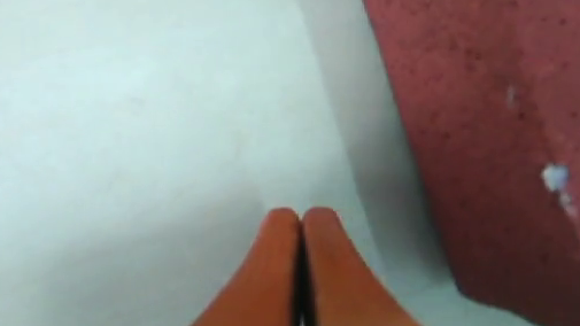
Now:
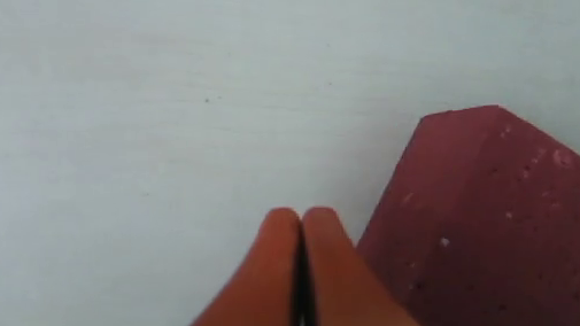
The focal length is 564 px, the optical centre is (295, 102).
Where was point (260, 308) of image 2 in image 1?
on the gripper
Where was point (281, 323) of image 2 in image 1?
on the gripper
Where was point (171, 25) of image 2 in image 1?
out of view
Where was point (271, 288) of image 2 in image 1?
on the gripper
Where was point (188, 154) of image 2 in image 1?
out of view
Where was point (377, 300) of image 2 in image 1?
on the gripper
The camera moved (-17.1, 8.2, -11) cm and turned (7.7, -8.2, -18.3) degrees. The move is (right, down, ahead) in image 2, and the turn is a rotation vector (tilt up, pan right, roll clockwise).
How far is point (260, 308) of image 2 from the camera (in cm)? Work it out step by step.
Same point in image 1: it moves with the camera, so can't triangulate
Depth by eye ≈ 7.9 cm
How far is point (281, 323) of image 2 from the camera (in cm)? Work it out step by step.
Same point in image 1: it moves with the camera, so can't triangulate
Depth by eye ≈ 7.5 cm
